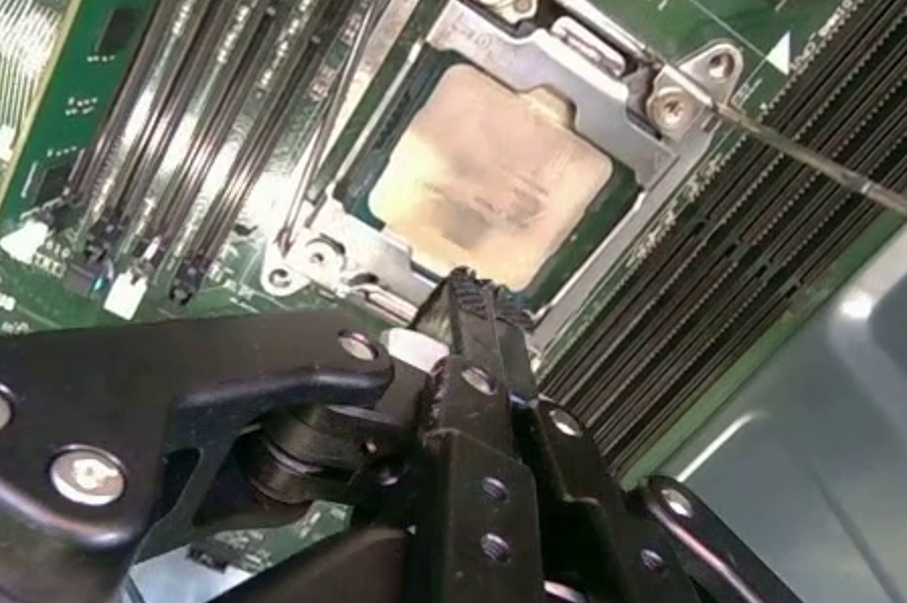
(1) With the gripper opened to 20 mm, will the chip at 486,185 fit between the fingers? (Y/N)
Solution: N
(2) Depth estimate for the chip at 486,185, please. (in mm) Reply in plain English.
Solution: The chip at 486,185 has a depth from the camera of 175 mm.
